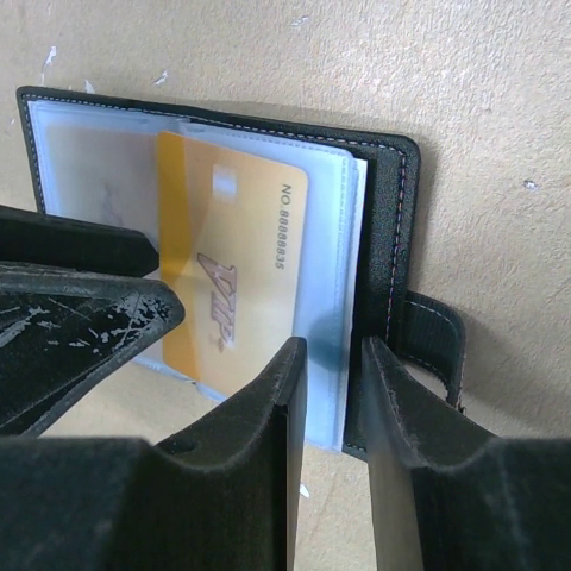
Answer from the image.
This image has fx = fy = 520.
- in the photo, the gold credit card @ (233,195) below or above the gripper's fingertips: Above.
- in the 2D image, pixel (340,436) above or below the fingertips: Below.
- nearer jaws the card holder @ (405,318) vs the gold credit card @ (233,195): The card holder.
